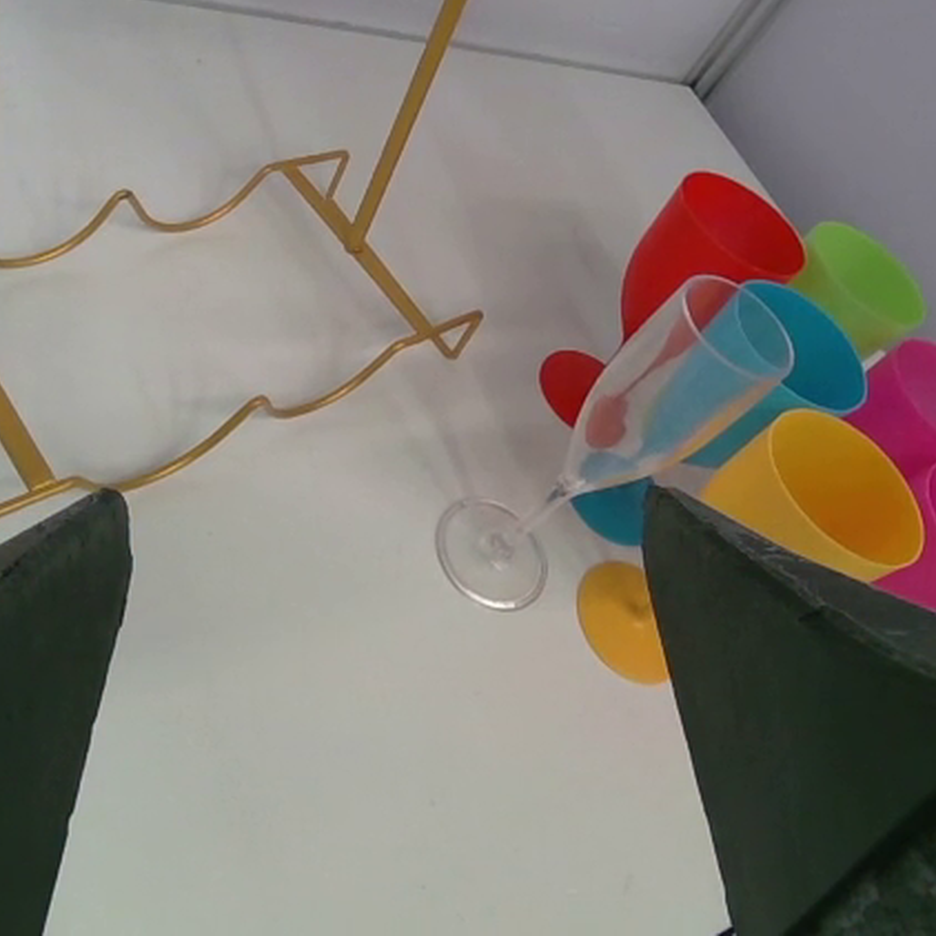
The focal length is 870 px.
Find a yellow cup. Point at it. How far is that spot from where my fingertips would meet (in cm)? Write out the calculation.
Where the fingertips would meet: pixel (384, 513), depth: about 14.9 cm
Yellow cup: pixel (812, 482), depth: about 41.8 cm
Forward = object depth - fingertip depth = 41.8 - 14.9 = 26.9 cm
Right of the fingertips: about 20.5 cm
Down from the fingertips: about 1.9 cm
Straight-line distance = sqrt(forward^2 + right^2 + down^2) = sqrt(26.9^2 + 20.5^2 + 1.9^2) = 33.9 cm
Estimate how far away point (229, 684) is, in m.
0.391
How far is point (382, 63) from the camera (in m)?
0.743
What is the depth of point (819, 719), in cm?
8.8
